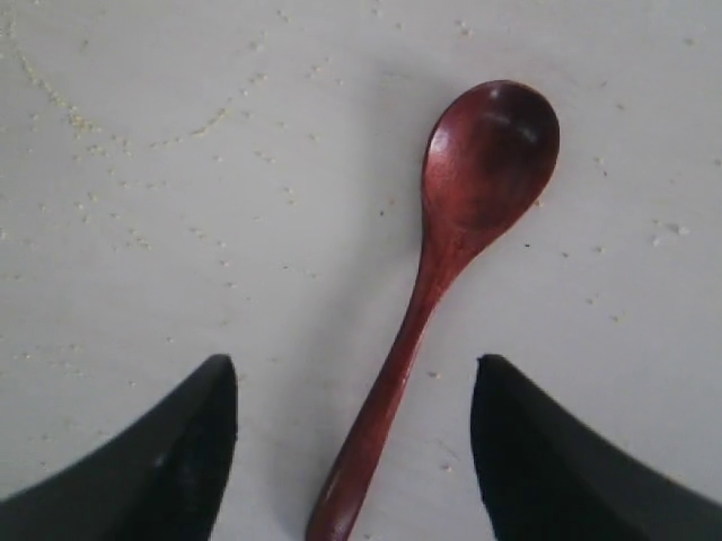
Determine if the wooden spoon is positioned left of the end effector. -> no
From the gripper's perspective, how far above or below its aim is the wooden spoon? A rough figure will do. -> The wooden spoon is 4 centimeters up.
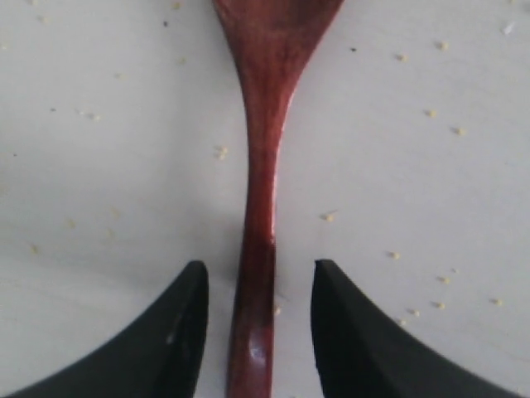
From the gripper's perspective, how far above or below its aim is the wooden spoon? A rough figure will do. -> The wooden spoon is 7 centimeters up.
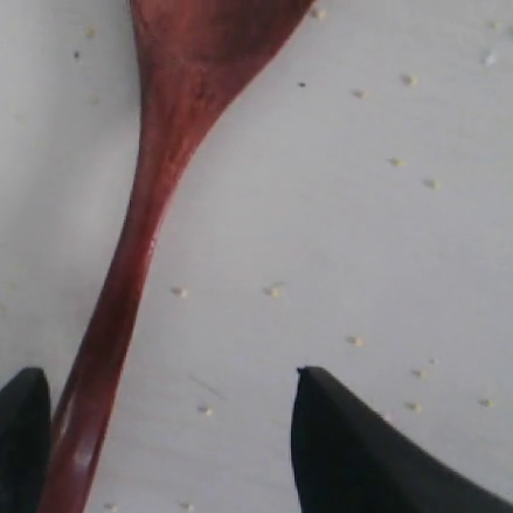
From the gripper's perspective, how far above or below its aim is the wooden spoon near (202, 49)? A rough figure will do. -> The wooden spoon near (202, 49) is 7 centimeters up.
